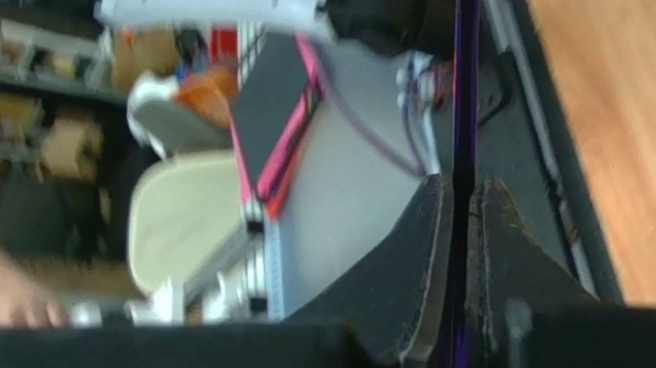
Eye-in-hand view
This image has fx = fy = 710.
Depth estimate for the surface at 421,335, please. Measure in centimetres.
7.3 centimetres
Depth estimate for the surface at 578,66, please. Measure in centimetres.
53.2 centimetres
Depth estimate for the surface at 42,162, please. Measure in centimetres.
449.8 centimetres
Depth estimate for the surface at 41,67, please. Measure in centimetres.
468.4 centimetres
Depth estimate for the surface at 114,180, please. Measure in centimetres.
434.1 centimetres
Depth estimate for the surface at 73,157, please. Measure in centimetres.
429.3 centimetres
